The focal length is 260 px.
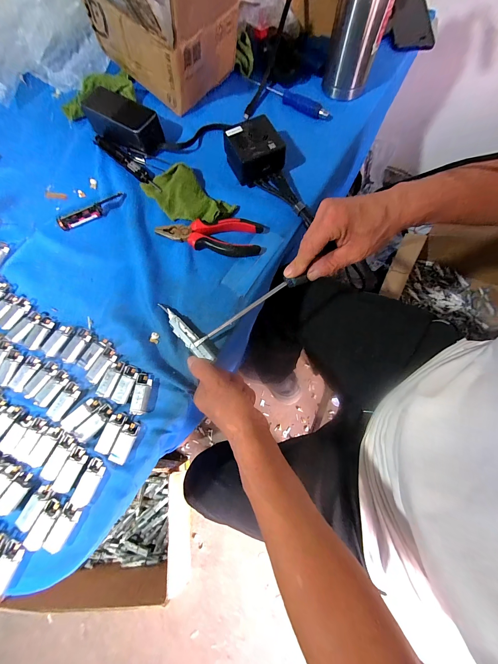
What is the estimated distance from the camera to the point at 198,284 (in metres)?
0.374

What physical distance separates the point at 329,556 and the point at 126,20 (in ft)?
2.378

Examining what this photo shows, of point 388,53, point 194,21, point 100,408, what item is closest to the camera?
point 100,408

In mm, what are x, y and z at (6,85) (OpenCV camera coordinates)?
(-438, -445, 464)

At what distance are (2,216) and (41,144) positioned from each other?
0.152 meters

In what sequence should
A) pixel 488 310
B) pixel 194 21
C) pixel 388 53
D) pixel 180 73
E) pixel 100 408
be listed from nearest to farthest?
pixel 100 408
pixel 194 21
pixel 180 73
pixel 388 53
pixel 488 310

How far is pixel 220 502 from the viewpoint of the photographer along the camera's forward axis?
1.414 ft

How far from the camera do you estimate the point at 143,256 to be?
38.7 centimetres

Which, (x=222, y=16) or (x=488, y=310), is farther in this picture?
(x=488, y=310)

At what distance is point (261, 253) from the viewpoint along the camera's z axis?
1.252ft

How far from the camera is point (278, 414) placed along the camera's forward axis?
0.929 metres

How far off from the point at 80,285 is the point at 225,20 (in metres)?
0.467

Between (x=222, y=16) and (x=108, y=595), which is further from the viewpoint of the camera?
(x=108, y=595)

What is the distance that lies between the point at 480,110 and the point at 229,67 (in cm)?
62.7

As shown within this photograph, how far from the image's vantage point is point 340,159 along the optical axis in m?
0.464

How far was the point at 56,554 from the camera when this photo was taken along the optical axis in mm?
280

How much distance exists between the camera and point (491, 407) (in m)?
0.253

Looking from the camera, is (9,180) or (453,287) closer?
(9,180)

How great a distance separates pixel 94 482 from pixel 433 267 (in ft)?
3.739

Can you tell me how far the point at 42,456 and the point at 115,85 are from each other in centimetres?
60.0

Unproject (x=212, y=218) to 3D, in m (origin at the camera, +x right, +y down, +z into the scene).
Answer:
(-0.054, -0.171, 0.386)

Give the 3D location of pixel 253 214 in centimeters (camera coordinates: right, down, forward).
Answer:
(0.7, -18.3, 40.2)

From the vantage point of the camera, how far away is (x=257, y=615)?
0.778 m
